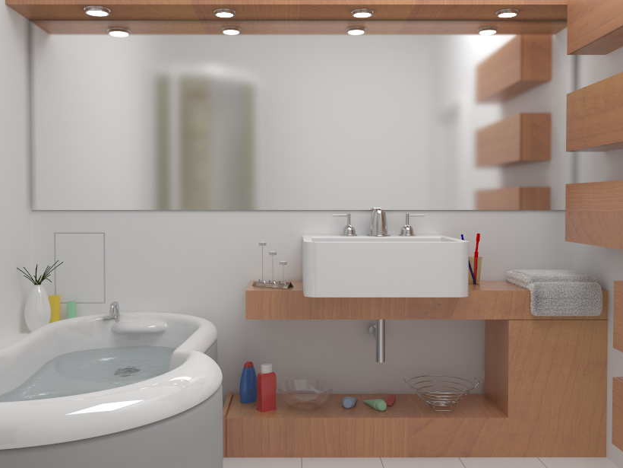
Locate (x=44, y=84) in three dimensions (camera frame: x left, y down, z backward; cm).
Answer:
(125, -70, -312)

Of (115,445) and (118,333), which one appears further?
(118,333)

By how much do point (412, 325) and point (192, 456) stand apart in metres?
1.76

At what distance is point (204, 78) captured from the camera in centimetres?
313

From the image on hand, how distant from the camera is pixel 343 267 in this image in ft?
8.69

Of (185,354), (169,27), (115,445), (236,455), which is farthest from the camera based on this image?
(169,27)

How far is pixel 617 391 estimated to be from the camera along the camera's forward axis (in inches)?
96.7

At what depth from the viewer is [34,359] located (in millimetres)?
2538

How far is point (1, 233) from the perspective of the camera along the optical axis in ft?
9.27

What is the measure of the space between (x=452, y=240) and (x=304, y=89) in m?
0.99

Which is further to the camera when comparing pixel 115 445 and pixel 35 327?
pixel 35 327

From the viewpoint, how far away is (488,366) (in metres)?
3.18

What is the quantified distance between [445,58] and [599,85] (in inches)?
31.3

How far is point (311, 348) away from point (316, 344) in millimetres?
28

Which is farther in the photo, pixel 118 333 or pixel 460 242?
pixel 118 333

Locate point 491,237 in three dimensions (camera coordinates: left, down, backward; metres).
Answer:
(-0.85, 0.01, -3.21)

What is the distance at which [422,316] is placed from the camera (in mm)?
2858

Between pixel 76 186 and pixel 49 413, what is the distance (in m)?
1.92

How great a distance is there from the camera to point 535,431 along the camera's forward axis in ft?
9.50

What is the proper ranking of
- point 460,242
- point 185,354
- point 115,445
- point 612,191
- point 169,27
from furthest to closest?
point 169,27
point 460,242
point 612,191
point 185,354
point 115,445

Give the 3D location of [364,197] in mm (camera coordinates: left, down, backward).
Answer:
(-249, -172, -3179)

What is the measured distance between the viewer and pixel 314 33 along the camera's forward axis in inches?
123

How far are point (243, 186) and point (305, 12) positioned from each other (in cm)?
84
